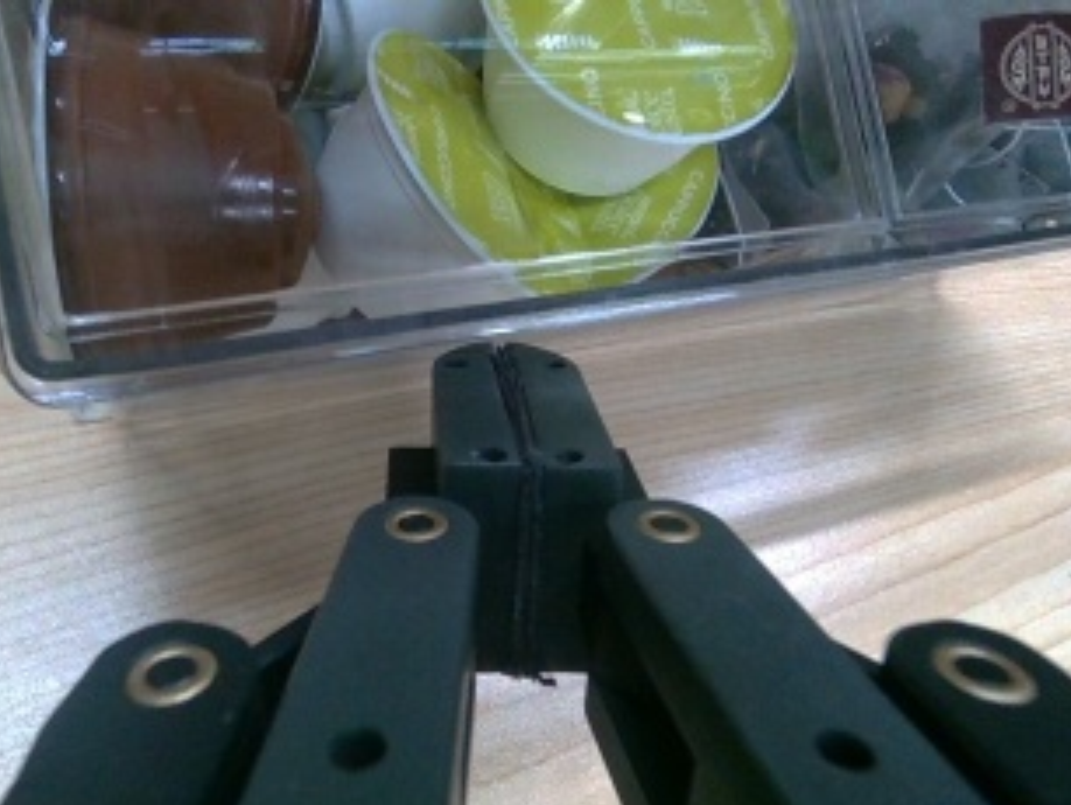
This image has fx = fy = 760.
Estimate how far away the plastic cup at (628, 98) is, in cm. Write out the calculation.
Real span ≈ 4.5 cm
Opposite edges: (488, 98), (778, 98)
Apparent span = 778 − 488 = 290 px
Distance = focal length × real span / apparent span = 760 × 4.5 / 290 = 11.8 cm
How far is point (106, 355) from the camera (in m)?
0.086
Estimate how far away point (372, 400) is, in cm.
18.0
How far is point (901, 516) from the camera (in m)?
0.193
